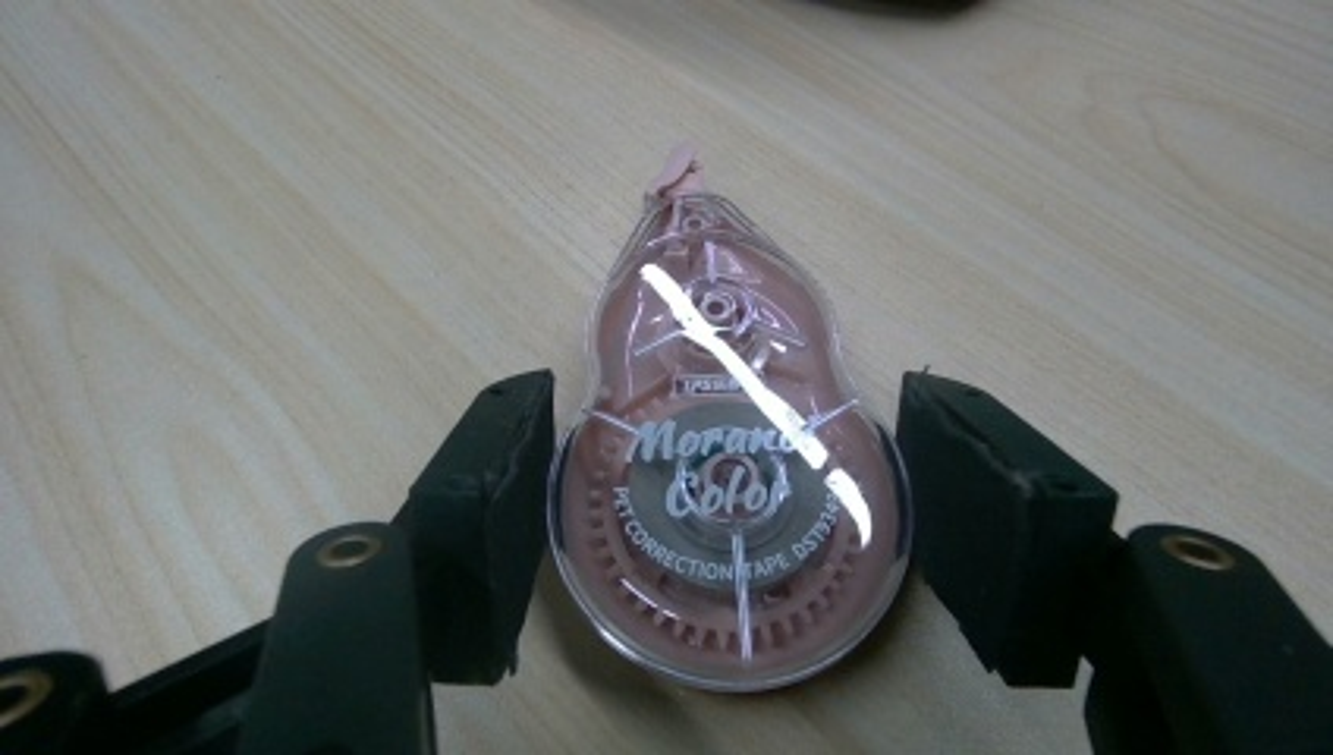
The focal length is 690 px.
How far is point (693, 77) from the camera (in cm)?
16.0
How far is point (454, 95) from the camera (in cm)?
15.8
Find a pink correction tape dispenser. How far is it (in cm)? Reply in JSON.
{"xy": [734, 514], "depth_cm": 8.1}
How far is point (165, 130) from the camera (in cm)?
15.3
